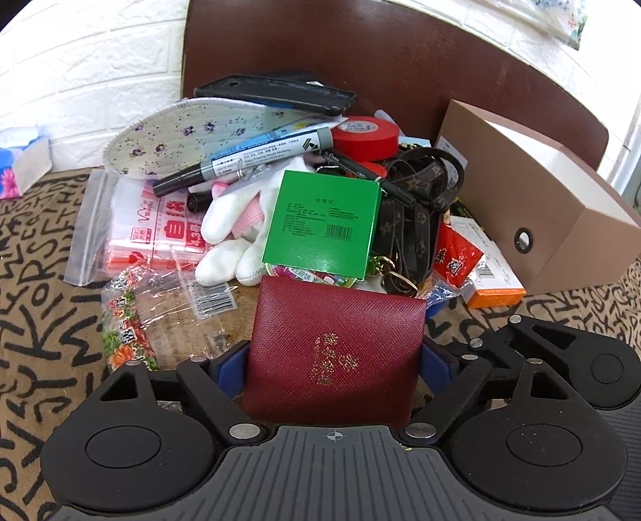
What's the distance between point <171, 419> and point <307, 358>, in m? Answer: 0.064 m
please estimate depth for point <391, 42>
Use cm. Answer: 29.7 cm
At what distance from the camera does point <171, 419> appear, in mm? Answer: 60 mm
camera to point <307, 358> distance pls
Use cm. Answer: 11.7 cm
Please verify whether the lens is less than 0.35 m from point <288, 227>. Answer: yes
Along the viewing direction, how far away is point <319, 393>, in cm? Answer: 11.5 cm
